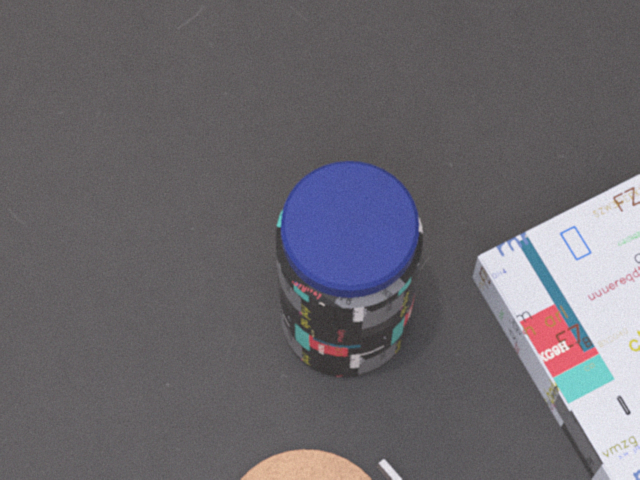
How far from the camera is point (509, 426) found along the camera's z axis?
90.8 cm

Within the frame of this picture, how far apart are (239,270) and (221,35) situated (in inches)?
5.81

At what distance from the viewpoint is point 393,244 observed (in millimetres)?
788

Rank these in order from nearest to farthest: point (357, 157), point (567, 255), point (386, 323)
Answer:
point (386, 323) → point (567, 255) → point (357, 157)

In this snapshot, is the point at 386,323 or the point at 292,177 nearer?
the point at 386,323

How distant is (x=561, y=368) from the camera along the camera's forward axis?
2.899 ft

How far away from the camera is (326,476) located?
2.935ft

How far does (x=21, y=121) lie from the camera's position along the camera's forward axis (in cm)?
97.1

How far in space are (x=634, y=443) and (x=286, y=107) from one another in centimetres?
27.8

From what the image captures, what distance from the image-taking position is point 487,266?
90.3 centimetres

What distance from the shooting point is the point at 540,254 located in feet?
2.972

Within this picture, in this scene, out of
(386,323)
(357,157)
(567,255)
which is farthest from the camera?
(357,157)

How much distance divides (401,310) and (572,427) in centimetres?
12.1

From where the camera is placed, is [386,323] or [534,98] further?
[534,98]

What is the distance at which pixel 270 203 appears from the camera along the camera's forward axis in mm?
953

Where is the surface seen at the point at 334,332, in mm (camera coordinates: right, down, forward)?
(7, 46, 837)

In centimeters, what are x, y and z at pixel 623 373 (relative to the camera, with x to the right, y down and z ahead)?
(16.0, 7.0, 88.3)

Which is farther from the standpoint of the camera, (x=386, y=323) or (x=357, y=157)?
(x=357, y=157)

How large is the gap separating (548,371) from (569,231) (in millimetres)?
80

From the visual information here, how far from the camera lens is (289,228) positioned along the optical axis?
79.1 cm

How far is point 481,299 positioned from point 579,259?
0.062 meters

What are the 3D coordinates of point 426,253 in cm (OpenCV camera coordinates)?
(6.0, 0.8, 94.3)

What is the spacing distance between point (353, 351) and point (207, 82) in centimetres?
20.5
